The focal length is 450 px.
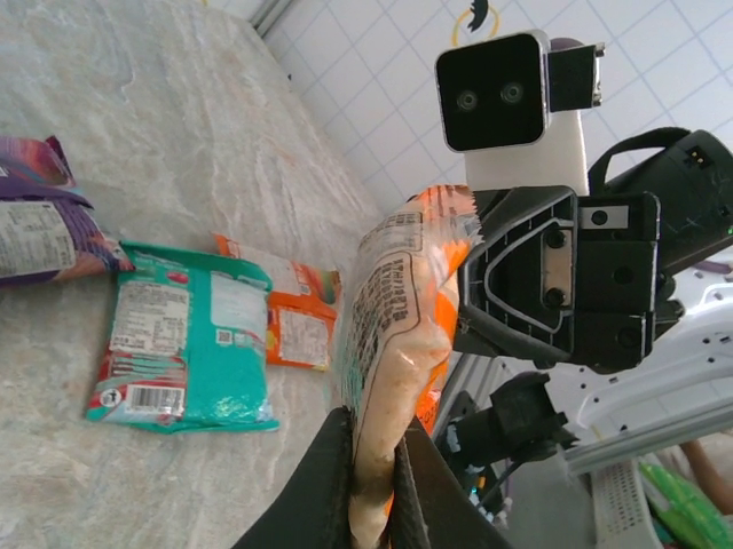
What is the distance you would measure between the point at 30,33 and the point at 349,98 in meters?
0.530

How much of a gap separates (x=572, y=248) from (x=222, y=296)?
28.9 cm

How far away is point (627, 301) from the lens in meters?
0.169

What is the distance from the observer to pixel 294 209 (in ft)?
1.959

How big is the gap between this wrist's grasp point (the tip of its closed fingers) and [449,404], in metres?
0.555

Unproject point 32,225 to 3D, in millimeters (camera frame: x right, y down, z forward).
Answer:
(-211, -32, 282)

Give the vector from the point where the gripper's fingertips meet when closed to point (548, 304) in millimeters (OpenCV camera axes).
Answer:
(66, -23, 68)

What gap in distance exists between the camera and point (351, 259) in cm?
63.9

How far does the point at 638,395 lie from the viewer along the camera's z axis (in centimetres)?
45.3

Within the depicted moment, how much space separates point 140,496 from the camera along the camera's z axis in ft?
0.925

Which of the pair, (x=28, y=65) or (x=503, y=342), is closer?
(x=503, y=342)

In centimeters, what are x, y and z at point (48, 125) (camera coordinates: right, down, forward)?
(-26.9, -12.9, 37.7)

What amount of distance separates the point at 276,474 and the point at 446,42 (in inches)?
28.08

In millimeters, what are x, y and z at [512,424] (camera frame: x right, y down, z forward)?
(165, 166, 502)

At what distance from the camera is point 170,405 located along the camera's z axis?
303 millimetres

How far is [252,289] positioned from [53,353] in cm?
16.0

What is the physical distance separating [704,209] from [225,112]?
1.802 feet

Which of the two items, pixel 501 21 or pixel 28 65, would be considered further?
pixel 501 21

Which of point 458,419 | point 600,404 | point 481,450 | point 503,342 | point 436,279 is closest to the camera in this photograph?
point 436,279

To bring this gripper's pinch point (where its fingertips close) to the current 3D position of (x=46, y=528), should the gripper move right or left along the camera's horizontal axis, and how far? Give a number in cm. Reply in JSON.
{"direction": "left", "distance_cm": 17.4}

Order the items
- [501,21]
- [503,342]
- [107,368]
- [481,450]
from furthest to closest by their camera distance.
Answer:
[501,21]
[481,450]
[107,368]
[503,342]

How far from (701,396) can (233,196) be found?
747 mm

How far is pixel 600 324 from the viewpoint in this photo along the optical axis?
16.5 cm

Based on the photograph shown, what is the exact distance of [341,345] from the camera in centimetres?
9.6

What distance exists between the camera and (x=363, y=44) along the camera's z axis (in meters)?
0.813

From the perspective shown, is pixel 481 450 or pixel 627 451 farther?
pixel 627 451

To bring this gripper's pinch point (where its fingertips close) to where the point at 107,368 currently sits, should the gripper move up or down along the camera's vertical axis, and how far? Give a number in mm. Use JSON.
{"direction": "down", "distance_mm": 28}
